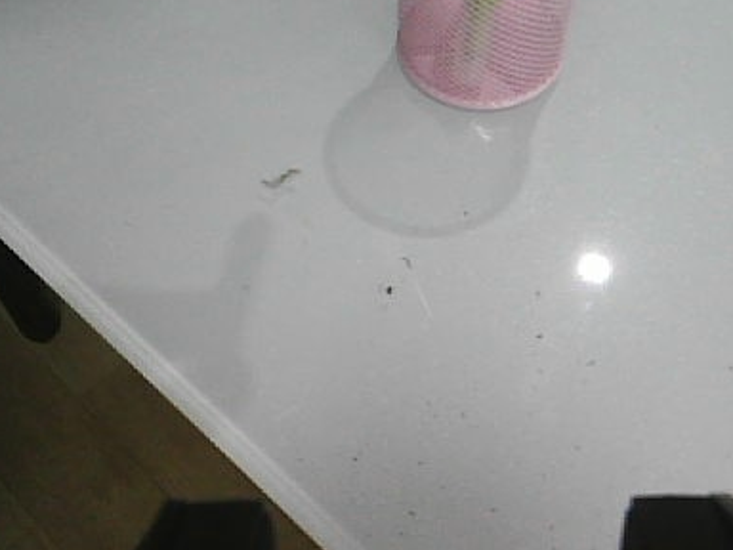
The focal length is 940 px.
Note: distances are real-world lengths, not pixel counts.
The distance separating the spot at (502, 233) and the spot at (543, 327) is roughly 4.8 centimetres.
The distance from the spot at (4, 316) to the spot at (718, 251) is 107.7 centimetres.
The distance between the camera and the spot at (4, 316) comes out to 127.1 centimetres.
